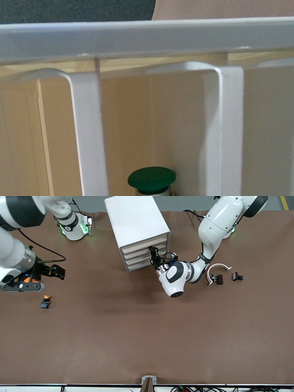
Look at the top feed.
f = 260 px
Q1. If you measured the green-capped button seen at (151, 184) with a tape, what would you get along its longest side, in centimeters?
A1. about 3.7 centimeters

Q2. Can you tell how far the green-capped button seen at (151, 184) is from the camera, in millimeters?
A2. about 202 millimeters

